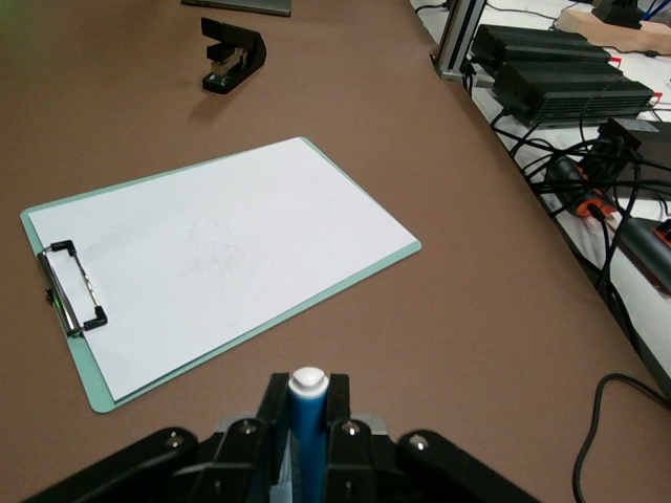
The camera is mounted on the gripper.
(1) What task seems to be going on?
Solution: Possibly writing or drawing on paper
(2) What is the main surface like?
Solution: It is a plain, flat brown tabletop.
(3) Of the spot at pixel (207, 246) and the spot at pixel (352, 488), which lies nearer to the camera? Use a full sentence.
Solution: Of the two, the spot at pixel (207, 246) and the spot at pixel (352, 488), the one nearest the camera is the spot at pixel (352, 488).
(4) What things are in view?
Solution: A clipboard with white paper, a black stapler, a blue marker with a white end, a black gripper, black cables and black electronic boxes are in view.
